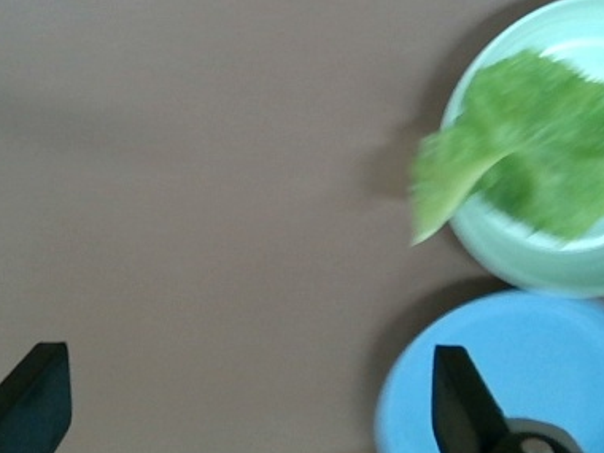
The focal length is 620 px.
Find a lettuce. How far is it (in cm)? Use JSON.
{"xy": [539, 150], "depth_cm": 39.4}
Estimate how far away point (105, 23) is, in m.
0.40
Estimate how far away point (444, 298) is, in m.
0.44
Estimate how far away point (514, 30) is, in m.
0.38
